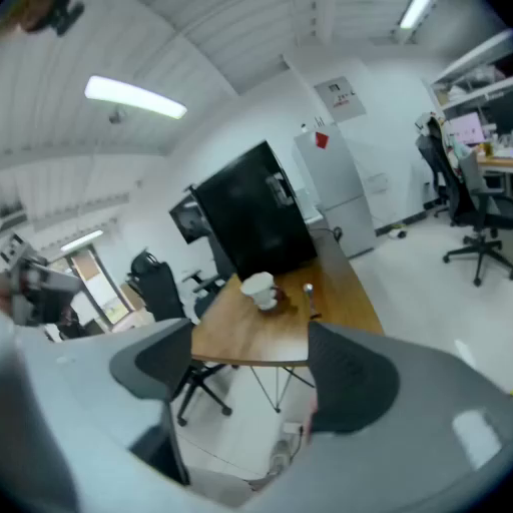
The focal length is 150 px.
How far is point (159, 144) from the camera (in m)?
2.234
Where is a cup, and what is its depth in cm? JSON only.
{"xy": [250, 286], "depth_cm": 50.5}
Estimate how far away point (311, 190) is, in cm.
172.2
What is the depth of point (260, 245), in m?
0.614
